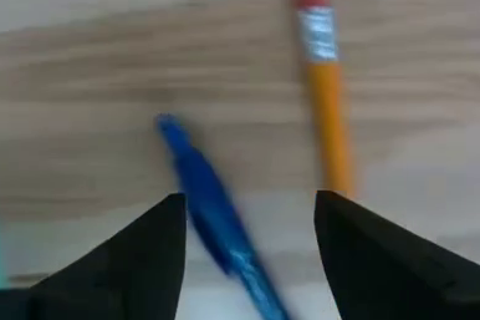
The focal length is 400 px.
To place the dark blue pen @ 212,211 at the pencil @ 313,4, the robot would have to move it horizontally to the right in the image.
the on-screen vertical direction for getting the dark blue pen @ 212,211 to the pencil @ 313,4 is up
